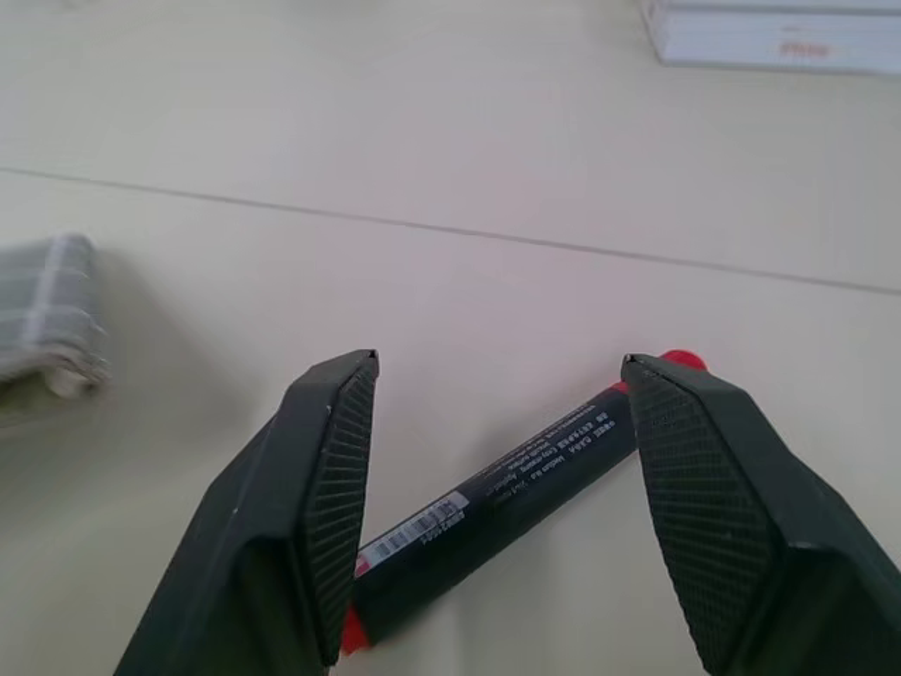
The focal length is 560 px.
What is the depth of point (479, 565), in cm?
12.3
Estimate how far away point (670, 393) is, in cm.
8.2
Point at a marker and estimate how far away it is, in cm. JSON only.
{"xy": [507, 502], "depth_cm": 12.4}
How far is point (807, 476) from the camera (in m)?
0.062
